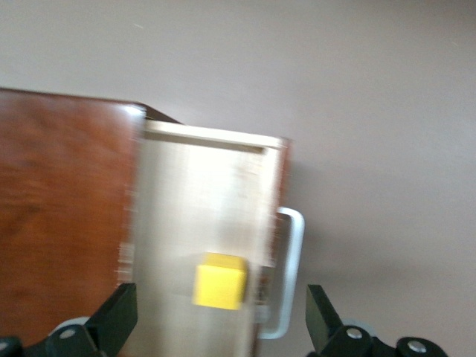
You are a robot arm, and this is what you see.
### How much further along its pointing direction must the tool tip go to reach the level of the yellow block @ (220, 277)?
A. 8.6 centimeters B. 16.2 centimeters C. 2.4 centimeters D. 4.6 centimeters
B. 16.2 centimeters

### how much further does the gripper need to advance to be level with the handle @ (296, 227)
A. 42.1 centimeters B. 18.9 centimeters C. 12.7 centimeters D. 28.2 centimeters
B. 18.9 centimeters

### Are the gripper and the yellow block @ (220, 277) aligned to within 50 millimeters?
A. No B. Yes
A. No

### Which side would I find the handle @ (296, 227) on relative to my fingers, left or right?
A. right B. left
A. right

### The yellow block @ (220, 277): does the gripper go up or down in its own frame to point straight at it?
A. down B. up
A. down

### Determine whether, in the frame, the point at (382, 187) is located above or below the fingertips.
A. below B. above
B. above

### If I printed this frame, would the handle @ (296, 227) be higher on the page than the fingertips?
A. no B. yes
B. yes

